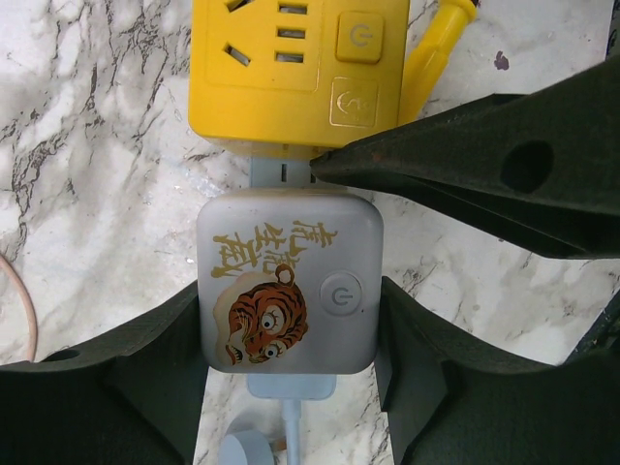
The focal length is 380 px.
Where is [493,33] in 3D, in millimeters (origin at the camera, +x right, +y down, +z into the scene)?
(92, -104, 192)

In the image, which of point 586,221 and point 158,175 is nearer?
point 586,221

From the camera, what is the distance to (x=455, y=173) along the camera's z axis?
2.84 inches

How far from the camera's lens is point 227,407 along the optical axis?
0.695ft

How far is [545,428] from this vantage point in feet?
0.148

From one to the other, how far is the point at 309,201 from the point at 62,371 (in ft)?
0.239

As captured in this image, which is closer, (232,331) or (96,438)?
(96,438)

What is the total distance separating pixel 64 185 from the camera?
0.184m

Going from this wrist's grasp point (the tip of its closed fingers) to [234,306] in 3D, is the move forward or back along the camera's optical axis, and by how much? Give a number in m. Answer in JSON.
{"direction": "back", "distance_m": 0.035}

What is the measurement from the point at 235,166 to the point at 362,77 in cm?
10.2

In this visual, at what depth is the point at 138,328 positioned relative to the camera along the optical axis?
0.306ft

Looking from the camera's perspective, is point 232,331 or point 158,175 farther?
point 158,175

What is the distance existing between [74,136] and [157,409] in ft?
0.491

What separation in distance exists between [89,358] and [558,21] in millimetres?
249

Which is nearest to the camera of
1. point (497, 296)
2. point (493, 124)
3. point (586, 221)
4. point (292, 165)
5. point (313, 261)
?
point (493, 124)

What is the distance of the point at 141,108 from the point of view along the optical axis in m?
0.182

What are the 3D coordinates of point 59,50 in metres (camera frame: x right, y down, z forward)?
(-0.118, -0.086, 0.174)

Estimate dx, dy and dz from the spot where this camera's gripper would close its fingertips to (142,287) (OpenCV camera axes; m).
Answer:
(-0.082, 0.007, 0.047)

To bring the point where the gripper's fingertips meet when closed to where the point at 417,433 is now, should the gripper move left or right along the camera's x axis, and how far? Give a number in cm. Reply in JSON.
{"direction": "right", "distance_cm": 3.1}

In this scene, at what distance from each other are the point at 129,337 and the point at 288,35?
88 mm

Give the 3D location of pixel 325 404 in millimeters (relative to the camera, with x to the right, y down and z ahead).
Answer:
(7, 96, 217)

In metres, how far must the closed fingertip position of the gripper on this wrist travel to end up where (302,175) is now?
0.061

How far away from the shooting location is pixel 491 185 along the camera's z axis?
0.212ft

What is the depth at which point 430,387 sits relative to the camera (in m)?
0.078

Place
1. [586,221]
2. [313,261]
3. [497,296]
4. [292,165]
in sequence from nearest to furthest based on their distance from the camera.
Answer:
[586,221] → [313,261] → [292,165] → [497,296]

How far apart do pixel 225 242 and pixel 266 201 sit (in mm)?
17

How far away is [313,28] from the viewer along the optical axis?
3.98 inches
